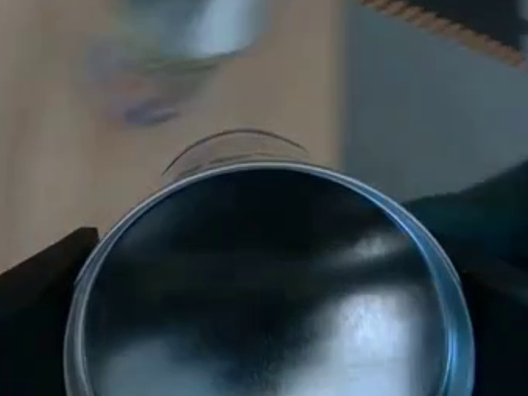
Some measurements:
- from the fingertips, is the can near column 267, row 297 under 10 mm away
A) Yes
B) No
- B
